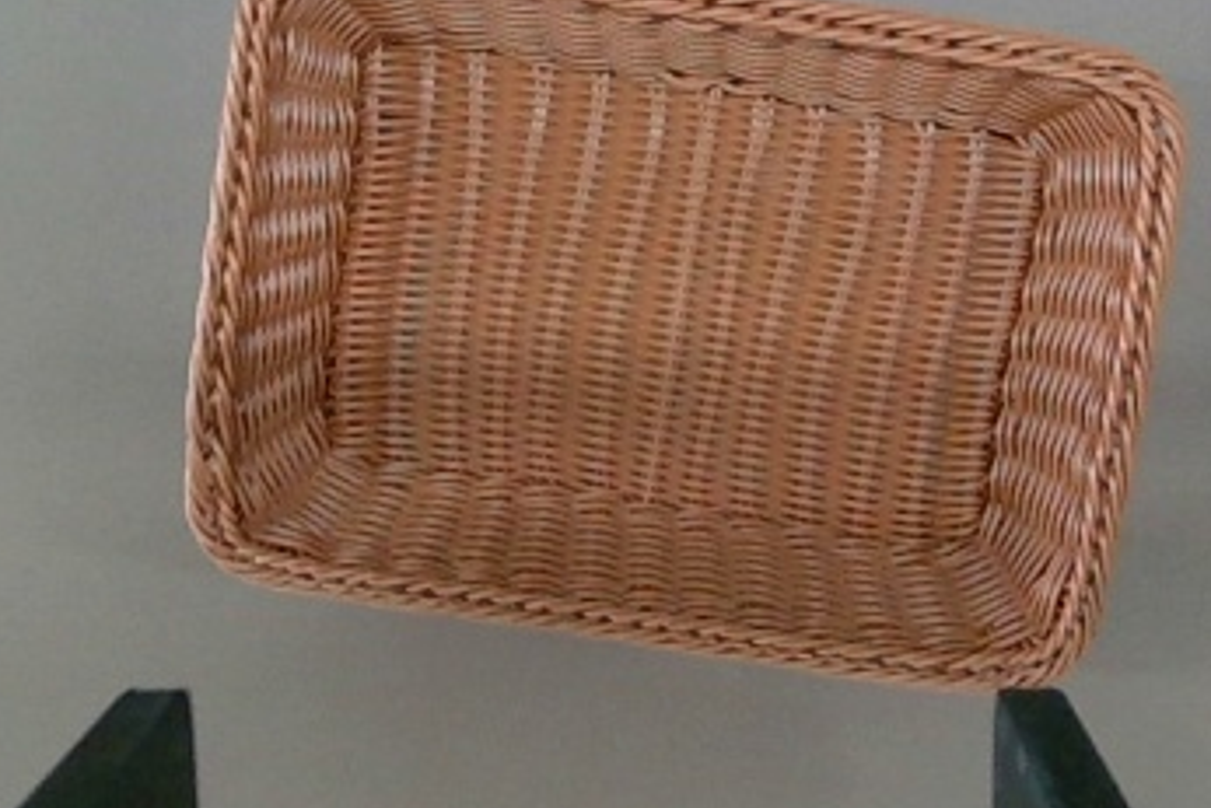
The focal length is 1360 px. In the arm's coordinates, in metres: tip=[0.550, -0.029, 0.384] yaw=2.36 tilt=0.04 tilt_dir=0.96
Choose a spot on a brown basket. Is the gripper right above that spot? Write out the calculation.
Brown basket: pixel (652, 306)
Spot straight below the gripper: (652, 237)
Offset right in the picture ≈ -0.001 m
Offset up in the picture ≈ -0.029 m
Picture right, in the arm's axes = (cos(yaw), sin(yaw)) = (cos(2.36), sin(2.36)) = (-0.710, 0.704)
Picture up, in the arm's axes = (-sin(yaw), cos(yaw)) = (-0.704, -0.710)
Move = offset right × picture right + offset up × picture up = -0.001 × (-0.710, 0.704) + (-0.029) × (-0.704, -0.710) = (0.021, 0.020) m
Goal = tip + move = (0.550, -0.029) + (0.021, 0.020) = (0.571, -0.009) m
Distance to move = √(0.021² + 0.020²) = 0.029 m
Lined up (within 0.02 m)? 0.029 ≥ 0.02, so no
